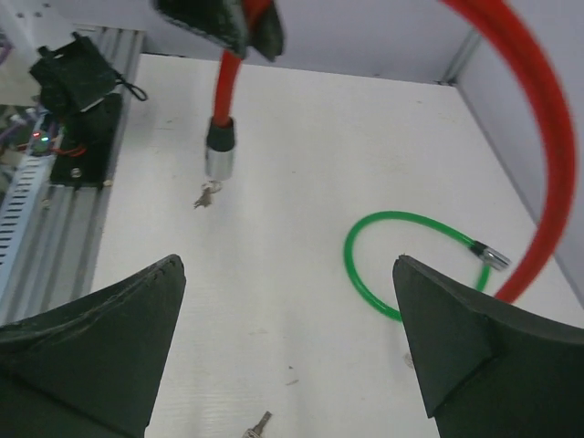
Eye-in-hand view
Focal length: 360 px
Which is farther out, point (x=37, y=207) or point (x=176, y=139)? Answer: Point (x=176, y=139)
Which is farther out, point (x=20, y=172) or point (x=56, y=363)? Answer: Point (x=20, y=172)
Which is farther out, point (x=352, y=276) or point (x=536, y=360)? Answer: Point (x=352, y=276)
Need depth of point (x=229, y=202) from the camera. Answer: Around 529 millimetres
